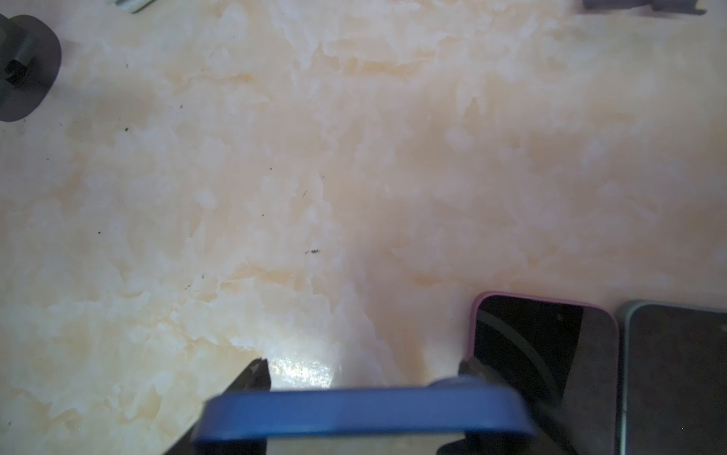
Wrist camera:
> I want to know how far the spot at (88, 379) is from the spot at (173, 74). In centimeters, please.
Roughly 21.3 cm
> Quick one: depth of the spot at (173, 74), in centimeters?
Roughly 19.2 cm
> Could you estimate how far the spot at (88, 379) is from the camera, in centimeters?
Roughly 17.8 cm
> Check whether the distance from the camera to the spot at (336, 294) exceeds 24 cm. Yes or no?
No
